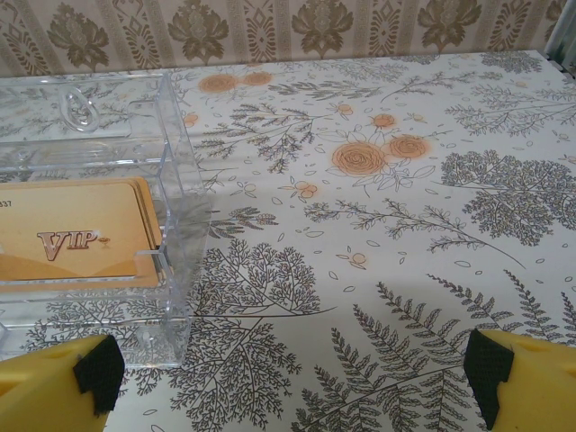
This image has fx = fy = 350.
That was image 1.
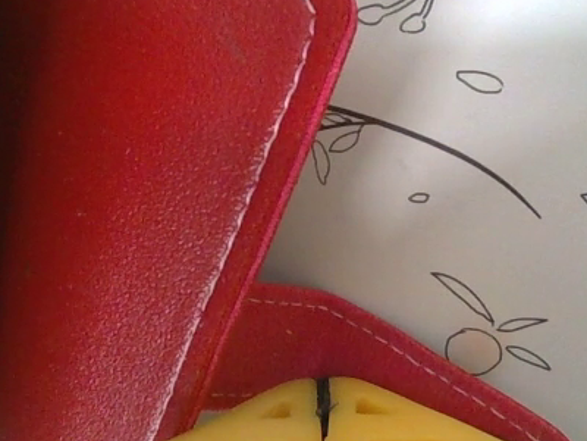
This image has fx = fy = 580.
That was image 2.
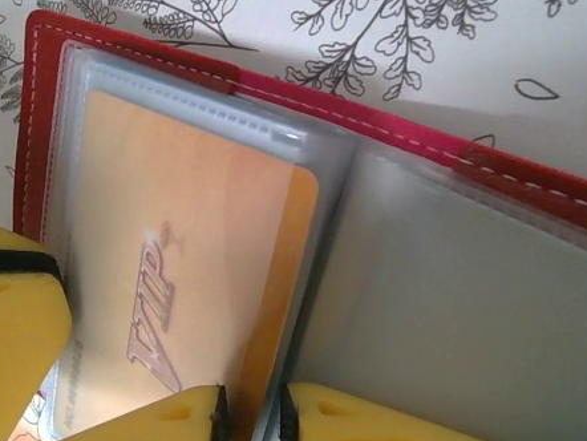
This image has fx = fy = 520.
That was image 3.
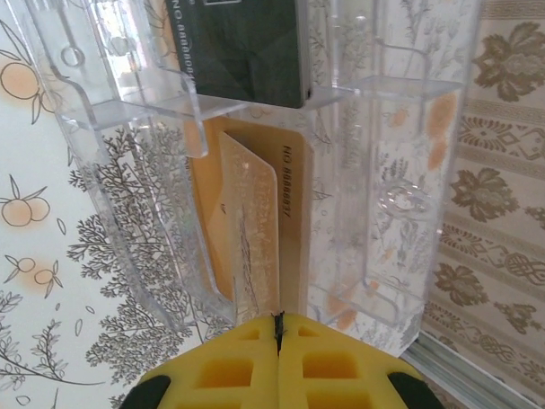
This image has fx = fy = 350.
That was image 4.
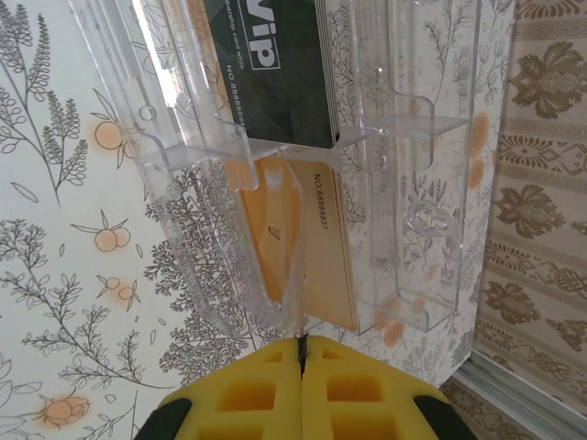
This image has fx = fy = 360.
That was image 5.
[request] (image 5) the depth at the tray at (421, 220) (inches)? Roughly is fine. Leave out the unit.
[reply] 13
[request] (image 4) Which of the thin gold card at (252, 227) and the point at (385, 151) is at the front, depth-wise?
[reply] thin gold card at (252, 227)
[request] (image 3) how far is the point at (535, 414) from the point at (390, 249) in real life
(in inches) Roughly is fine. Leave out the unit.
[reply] 1
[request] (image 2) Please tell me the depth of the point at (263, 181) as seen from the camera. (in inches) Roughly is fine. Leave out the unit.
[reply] 3
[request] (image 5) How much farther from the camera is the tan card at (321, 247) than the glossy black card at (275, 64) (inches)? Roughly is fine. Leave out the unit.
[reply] 1
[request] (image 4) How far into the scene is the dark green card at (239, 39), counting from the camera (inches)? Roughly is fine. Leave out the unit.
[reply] 4
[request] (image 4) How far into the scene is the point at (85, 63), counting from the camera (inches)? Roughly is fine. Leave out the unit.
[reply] 5
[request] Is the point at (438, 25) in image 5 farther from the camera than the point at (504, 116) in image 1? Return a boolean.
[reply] false
